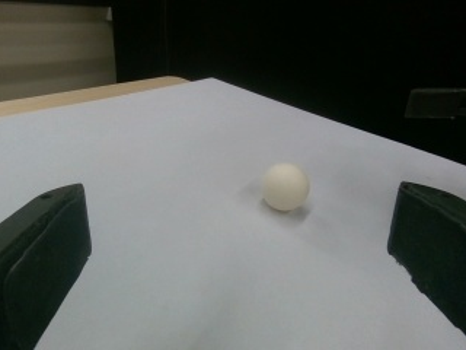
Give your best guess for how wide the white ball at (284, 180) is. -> 37 millimetres
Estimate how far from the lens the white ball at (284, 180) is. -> 251 millimetres
